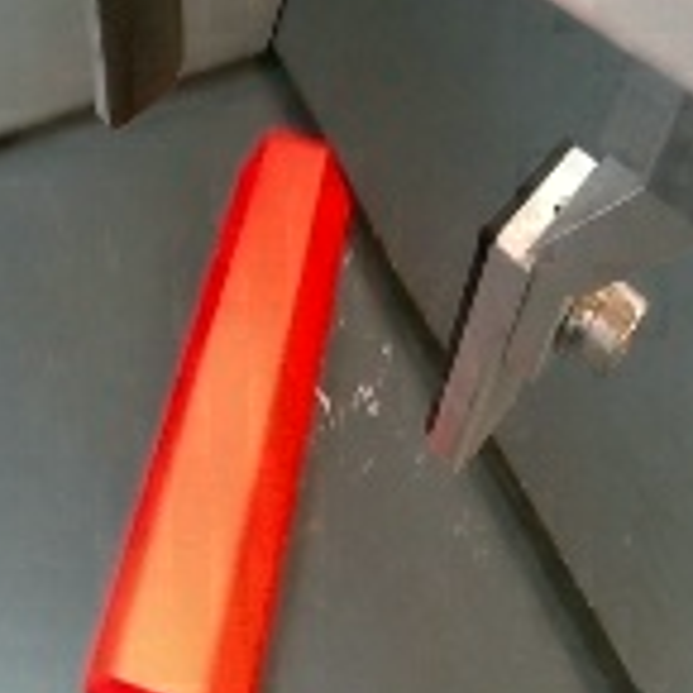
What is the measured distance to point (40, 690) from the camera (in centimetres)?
19.1

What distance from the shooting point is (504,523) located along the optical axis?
0.240 meters

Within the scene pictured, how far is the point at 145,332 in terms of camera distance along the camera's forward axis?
0.833ft

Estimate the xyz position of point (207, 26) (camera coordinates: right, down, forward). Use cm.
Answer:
(-5.8, -10.1, 31.3)

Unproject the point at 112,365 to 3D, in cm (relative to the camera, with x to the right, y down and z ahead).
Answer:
(-7.9, 0.5, 24.5)

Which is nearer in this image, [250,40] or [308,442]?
[308,442]

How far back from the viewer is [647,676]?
8.16 inches

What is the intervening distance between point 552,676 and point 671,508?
0.047 m

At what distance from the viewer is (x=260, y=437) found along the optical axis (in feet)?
0.648

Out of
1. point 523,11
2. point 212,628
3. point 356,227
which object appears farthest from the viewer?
point 356,227

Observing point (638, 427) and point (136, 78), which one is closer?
point (136, 78)

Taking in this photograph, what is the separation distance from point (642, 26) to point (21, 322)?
226mm

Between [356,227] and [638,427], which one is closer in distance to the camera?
[638,427]

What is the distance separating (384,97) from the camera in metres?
0.287

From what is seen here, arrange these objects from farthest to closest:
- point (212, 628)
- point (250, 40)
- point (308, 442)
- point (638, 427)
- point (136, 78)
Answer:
1. point (250, 40)
2. point (308, 442)
3. point (638, 427)
4. point (212, 628)
5. point (136, 78)

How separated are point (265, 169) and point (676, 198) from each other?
16.5 centimetres

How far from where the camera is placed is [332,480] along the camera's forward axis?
23.7 cm

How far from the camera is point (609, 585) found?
21.6 cm

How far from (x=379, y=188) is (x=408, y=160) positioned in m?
0.013

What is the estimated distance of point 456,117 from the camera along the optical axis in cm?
26.9

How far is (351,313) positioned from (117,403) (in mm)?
86

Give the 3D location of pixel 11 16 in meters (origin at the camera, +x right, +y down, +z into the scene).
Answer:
(-0.130, -0.097, 0.278)
